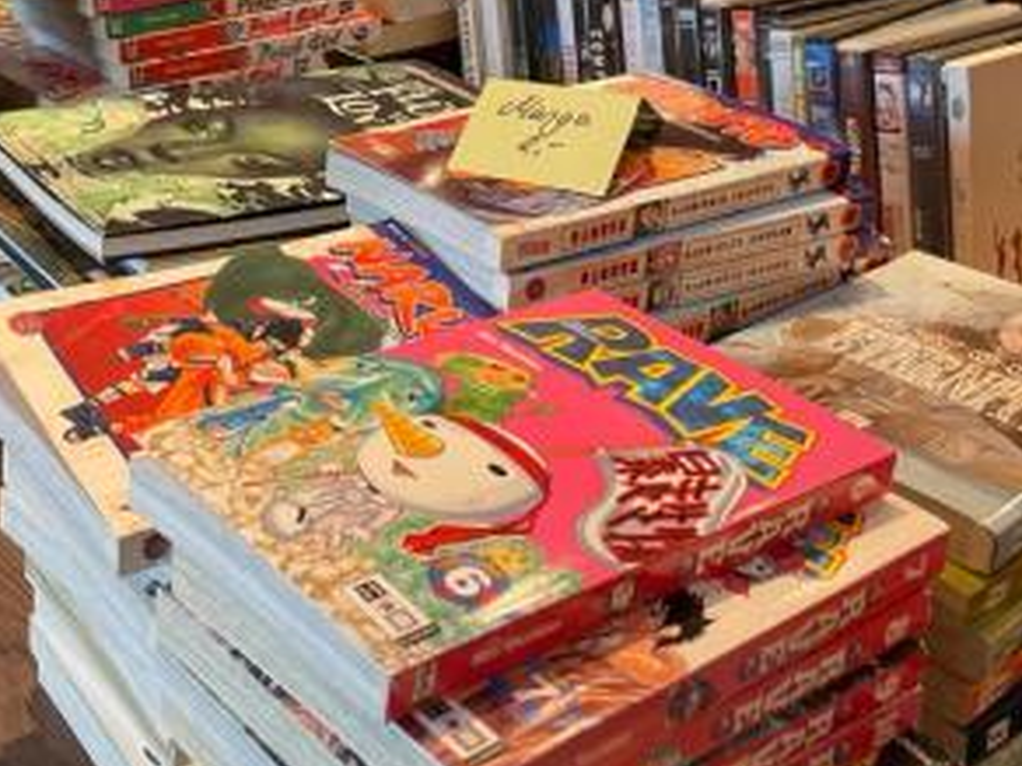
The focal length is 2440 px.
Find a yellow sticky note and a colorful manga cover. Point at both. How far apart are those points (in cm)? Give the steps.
Yellow sticky note: at (547, 134), depth ~ 78.4 cm
Colorful manga cover: at (495, 491), depth ~ 62.3 cm
Offset in the image plane ~ 9.3 cm
Depth offset = 78.4 - 62.3 = 16.1 cm
Distance = sqrt(offset in the image plane**2 + depth offset**2) = sqrt(9.3**2 + 16.1**2) = 18.6 cm
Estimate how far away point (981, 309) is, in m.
0.763
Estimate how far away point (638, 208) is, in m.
0.754
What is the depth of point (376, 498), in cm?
62.0
